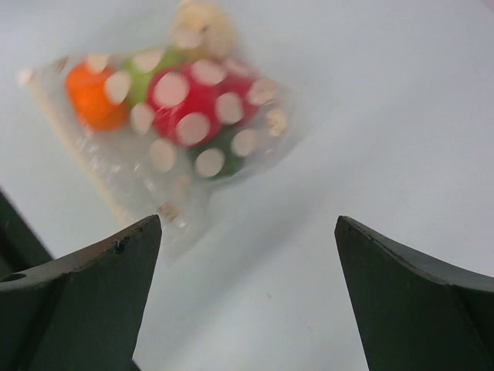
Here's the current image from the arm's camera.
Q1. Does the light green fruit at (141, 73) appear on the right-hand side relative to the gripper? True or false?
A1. false

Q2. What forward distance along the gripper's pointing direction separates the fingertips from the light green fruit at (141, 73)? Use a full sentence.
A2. In the gripper's forward direction, the gap from the tips to the light green fruit at (141, 73) measures 18.3 centimeters.

